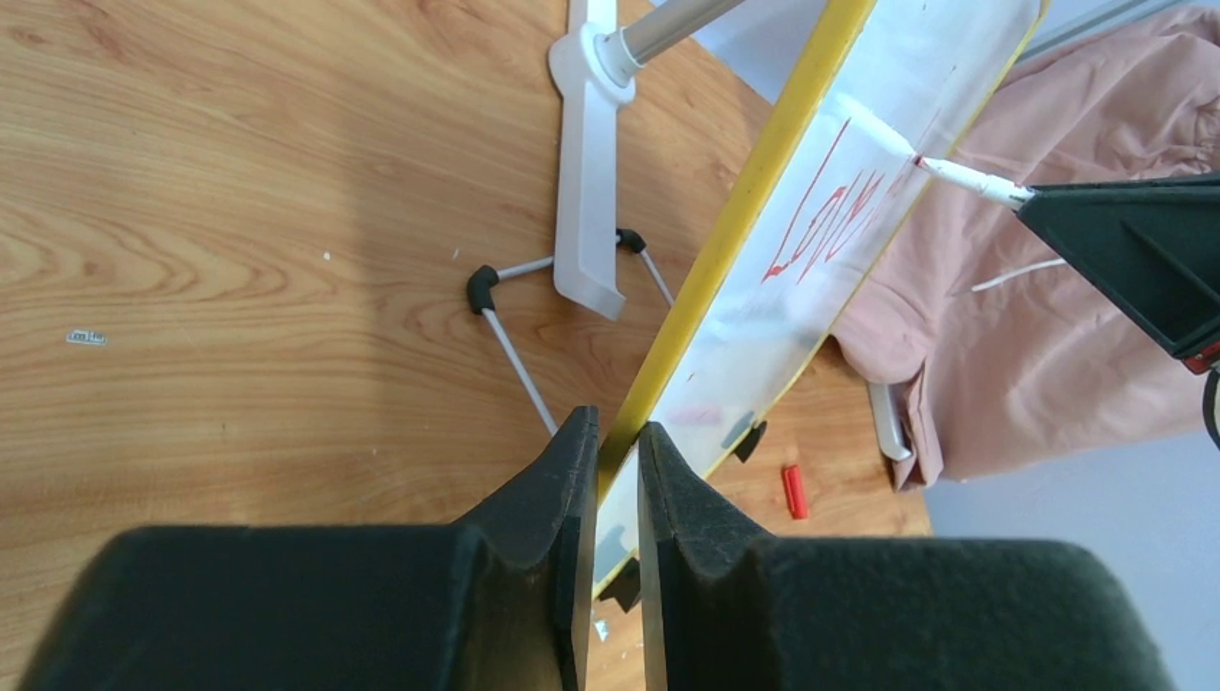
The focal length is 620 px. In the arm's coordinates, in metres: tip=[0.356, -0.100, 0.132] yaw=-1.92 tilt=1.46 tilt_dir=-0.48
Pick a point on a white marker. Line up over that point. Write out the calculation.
White marker: pixel (993, 187)
Where the gripper would land: (618, 429)
Error right in the image ≈ 0.143 m
Error up in the image ≈ 0.133 m
Image right, in the arm's axes = (cos(yaw), sin(yaw)) = (cos(-1.92), sin(-1.92)) = (-0.342, -0.940)
Image up, in the arm's axes = (-sin(yaw), cos(yaw)) = (0.940, -0.342)
Move = error right × image right + error up × image up = 0.143 × (-0.342, -0.940) + 0.133 × (0.940, -0.342) = (0.076, -0.180) m
New position = tip + move = (0.356, -0.100) + (0.076, -0.180) = (0.432, -0.280) m
Length of the move = √(0.076² + (-0.180)²) = 0.195 m
Lined up to begin with (within 0.02 m)? 0.195 ≥ 0.02, so no
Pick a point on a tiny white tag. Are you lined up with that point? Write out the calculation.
Tiny white tag: pixel (82, 337)
Where the gripper would land: (618, 429)
Error right in the image ≈ -0.095 m
Error up in the image ≈ 0.028 m
Image right, in the arm's axes = (cos(yaw), sin(yaw)) = (cos(-1.92), sin(-1.92)) = (-0.342, -0.940)
Image up, in the arm's axes = (-sin(yaw), cos(yaw)) = (0.940, -0.342)
Move = error right × image right + error up × image up = -0.095 × (-0.342, -0.940) + 0.028 × (0.940, -0.342) = (0.059, 0.080) m
New position = tip + move = (0.356, -0.100) + (0.059, 0.080) = (0.415, -0.020) m
Length of the move = √(0.059² + 0.080²) = 0.099 m
Lined up (within 0.02 m)? 0.099 ≥ 0.02, so no
